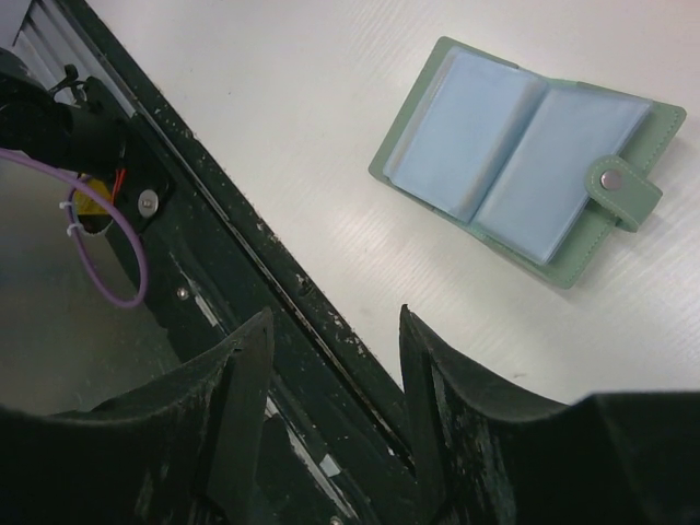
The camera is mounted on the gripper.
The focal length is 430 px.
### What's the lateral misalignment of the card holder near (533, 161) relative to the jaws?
right 0.110 m

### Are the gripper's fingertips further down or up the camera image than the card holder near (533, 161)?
down

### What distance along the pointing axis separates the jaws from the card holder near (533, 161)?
0.121 m

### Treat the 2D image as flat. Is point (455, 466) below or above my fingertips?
below

